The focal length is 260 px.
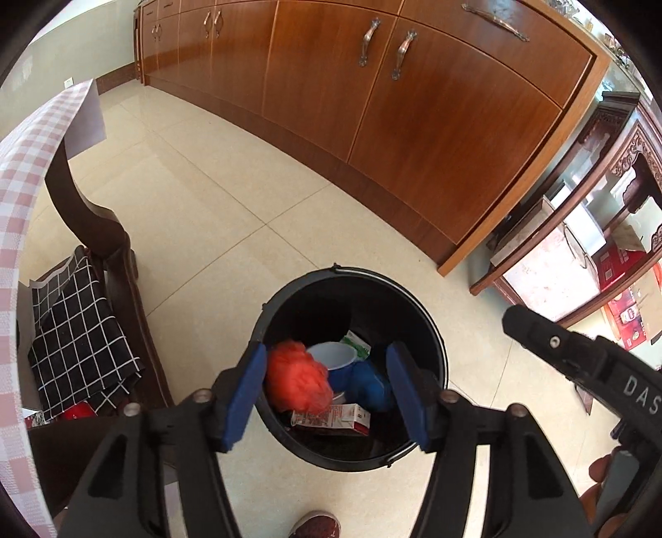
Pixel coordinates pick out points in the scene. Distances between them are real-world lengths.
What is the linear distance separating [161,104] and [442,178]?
148.1 centimetres

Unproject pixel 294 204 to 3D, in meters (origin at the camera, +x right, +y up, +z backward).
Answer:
(-0.083, 0.221, -0.695)

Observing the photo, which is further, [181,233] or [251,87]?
[251,87]

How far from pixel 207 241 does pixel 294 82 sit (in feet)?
1.721

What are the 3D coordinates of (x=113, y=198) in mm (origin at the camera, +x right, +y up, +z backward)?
(-697, 278, -587)

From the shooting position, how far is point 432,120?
0.430 m

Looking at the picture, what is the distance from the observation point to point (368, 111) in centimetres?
51.3

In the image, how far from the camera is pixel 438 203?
564mm

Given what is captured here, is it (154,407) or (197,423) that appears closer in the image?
(197,423)

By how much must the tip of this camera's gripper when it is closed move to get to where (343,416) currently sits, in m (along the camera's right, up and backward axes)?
(0.027, -0.147, -0.175)

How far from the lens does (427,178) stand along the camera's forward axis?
21.29 inches

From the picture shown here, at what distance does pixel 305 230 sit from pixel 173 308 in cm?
38.3

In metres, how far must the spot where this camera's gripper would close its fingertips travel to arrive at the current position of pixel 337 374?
0.243

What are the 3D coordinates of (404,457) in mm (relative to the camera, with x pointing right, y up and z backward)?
(173, -376, -425)

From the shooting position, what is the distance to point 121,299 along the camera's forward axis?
0.369 metres

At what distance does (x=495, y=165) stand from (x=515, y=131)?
9.5 centimetres

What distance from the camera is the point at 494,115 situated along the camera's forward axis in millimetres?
329

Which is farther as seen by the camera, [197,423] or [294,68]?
[294,68]

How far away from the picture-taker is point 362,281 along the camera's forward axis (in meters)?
0.325

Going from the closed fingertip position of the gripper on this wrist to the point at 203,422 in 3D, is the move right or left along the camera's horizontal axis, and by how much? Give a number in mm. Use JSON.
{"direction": "left", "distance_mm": 37}

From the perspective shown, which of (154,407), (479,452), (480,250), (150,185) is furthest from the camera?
(480,250)

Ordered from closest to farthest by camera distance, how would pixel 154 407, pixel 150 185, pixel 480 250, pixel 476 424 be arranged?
pixel 476 424 < pixel 154 407 < pixel 150 185 < pixel 480 250

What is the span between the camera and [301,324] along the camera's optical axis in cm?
38.7

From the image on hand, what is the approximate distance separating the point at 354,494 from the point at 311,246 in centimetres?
58.7

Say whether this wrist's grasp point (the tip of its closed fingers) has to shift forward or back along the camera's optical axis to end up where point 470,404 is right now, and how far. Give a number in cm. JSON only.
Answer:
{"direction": "back", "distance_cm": 6.2}

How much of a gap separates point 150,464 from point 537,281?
0.796m

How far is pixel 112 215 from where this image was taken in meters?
0.377
